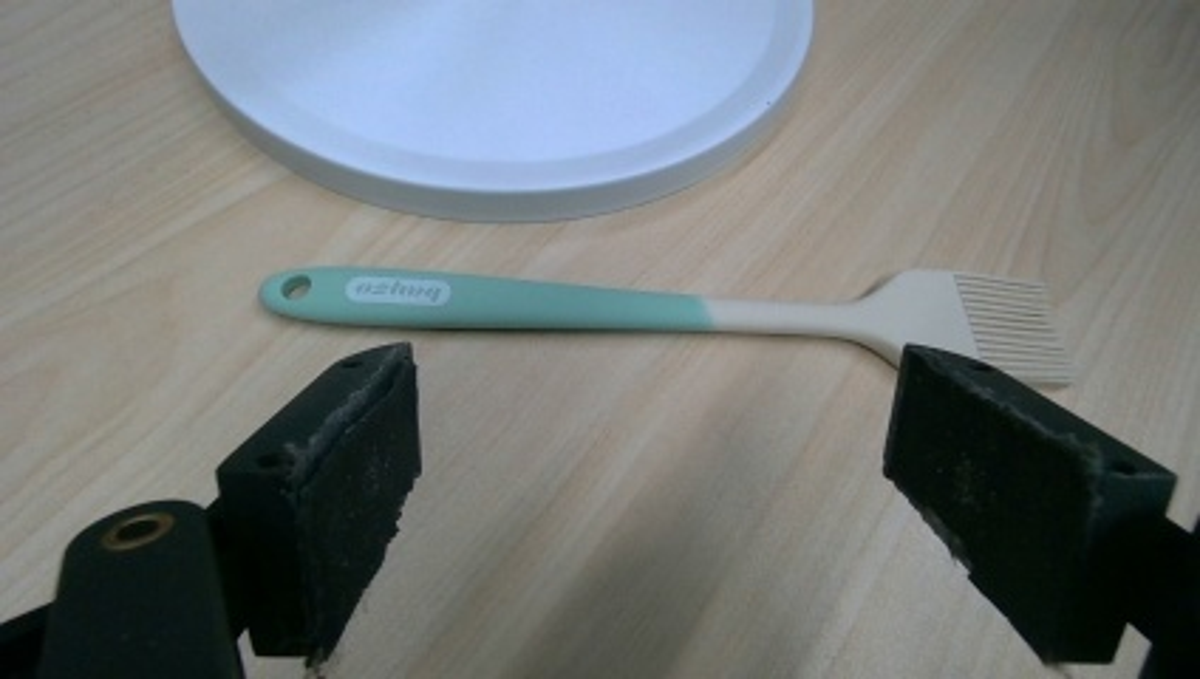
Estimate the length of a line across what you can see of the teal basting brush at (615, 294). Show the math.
True size: about 19.2 cm
Opposite edges: (311, 268), (1059, 334)
Size in pixels = sqrt((1059 - 311)^2 + (334 - 268)^2) = 751 px
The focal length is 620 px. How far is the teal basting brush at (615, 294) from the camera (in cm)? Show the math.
Depth = focal length * true size / size in pixels = 620 * 19.2 / 751 = 15.9 cm
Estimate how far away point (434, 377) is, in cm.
14.5
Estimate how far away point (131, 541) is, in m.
0.060
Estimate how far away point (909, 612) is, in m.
0.129
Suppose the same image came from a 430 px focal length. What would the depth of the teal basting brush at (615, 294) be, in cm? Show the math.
Depth = focal length * true size / size in pixels = 430 * 19.2 / 751 = 11.0 cm
